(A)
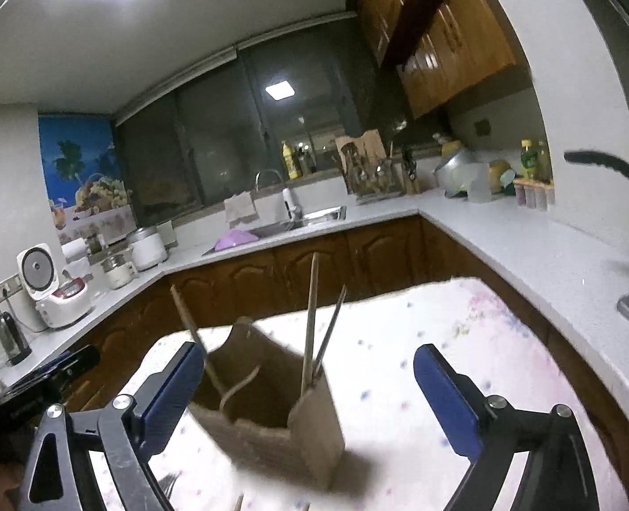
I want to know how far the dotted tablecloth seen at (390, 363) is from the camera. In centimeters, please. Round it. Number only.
38
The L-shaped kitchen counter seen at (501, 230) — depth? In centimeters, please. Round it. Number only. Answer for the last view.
62
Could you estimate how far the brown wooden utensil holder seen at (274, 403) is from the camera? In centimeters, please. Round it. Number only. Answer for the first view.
25
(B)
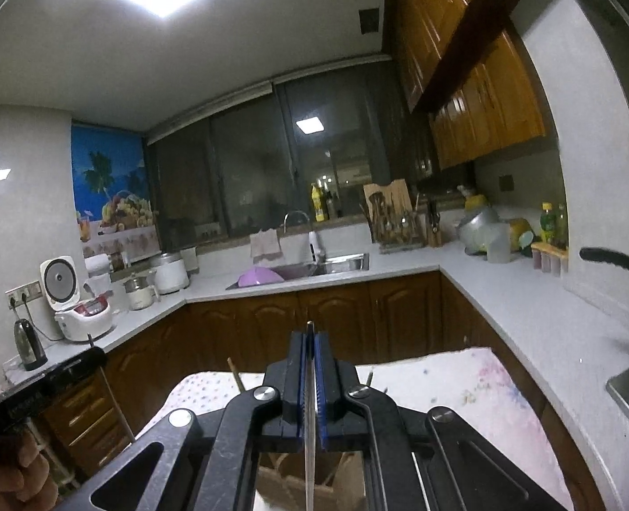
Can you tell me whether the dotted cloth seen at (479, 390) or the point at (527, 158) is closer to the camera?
dotted cloth seen at (479, 390)
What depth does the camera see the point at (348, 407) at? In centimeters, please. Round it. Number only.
7
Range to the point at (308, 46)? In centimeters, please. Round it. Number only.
148
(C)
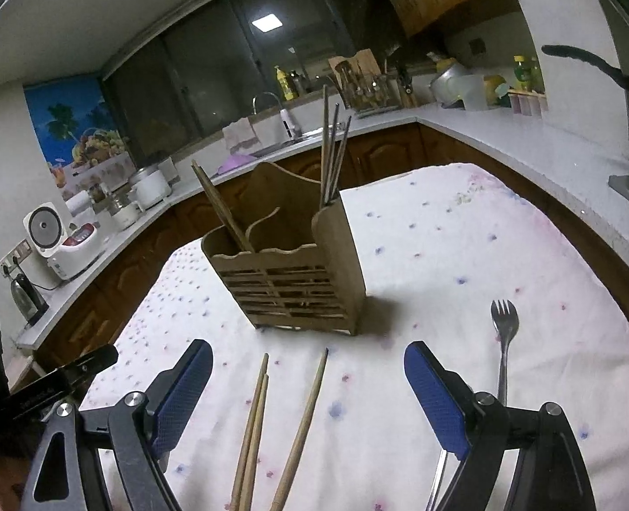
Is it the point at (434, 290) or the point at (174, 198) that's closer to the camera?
point at (434, 290)
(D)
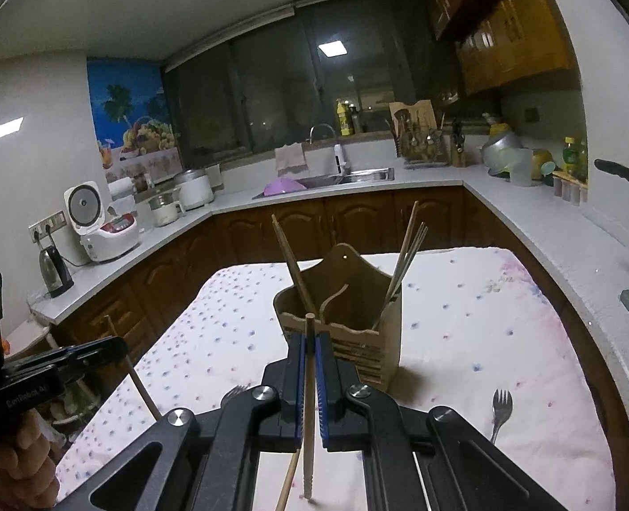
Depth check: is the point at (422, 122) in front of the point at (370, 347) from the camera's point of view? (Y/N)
N
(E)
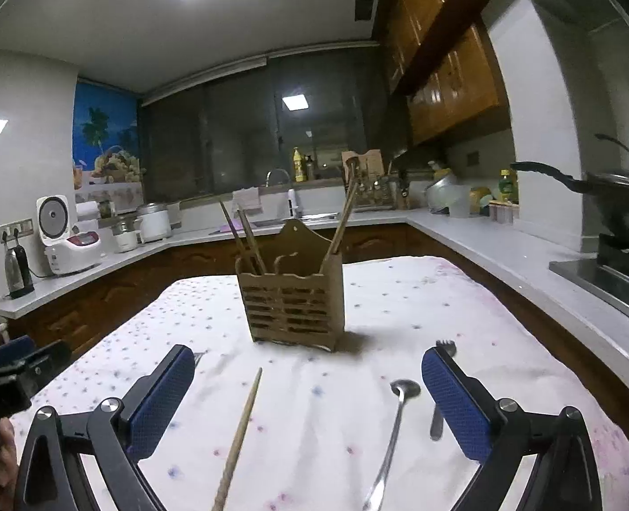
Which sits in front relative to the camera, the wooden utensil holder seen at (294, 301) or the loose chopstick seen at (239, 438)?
loose chopstick
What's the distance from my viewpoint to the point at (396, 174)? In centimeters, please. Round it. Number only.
169
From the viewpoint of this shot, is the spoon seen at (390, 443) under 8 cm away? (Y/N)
N
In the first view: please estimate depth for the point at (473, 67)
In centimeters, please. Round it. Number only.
67
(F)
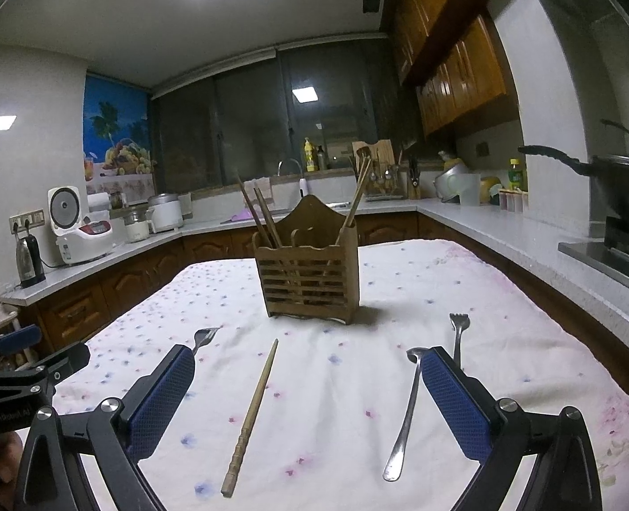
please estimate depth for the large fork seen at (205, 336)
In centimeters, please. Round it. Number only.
38
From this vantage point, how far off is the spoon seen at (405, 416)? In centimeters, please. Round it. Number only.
20
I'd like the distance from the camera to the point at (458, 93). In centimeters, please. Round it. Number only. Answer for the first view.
88
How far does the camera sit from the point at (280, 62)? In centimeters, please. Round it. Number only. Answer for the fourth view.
174
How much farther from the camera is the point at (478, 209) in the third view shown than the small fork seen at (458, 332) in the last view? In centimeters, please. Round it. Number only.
8
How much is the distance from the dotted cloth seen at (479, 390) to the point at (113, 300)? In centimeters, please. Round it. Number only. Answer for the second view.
195
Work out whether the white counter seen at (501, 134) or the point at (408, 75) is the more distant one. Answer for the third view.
point at (408, 75)
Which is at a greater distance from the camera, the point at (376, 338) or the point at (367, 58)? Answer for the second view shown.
point at (367, 58)
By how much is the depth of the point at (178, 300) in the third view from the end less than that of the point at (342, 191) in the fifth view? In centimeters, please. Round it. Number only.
62
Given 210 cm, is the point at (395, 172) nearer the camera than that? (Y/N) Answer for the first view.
Y
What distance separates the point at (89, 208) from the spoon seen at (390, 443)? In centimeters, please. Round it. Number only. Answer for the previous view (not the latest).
207
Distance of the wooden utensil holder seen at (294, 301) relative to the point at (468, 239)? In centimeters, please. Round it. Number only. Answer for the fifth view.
60
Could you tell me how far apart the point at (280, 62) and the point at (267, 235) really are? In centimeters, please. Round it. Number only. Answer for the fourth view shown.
140
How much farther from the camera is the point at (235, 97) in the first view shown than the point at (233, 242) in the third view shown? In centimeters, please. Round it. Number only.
147
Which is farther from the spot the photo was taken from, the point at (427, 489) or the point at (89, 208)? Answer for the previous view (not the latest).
point at (89, 208)
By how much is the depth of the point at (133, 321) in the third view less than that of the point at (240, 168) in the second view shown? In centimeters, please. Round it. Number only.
159
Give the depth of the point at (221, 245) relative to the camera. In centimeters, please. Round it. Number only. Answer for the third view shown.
30
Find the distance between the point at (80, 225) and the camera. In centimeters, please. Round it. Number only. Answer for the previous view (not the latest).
128
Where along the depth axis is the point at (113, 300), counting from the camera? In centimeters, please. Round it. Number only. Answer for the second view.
144
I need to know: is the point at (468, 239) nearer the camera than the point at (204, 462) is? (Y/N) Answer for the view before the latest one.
N
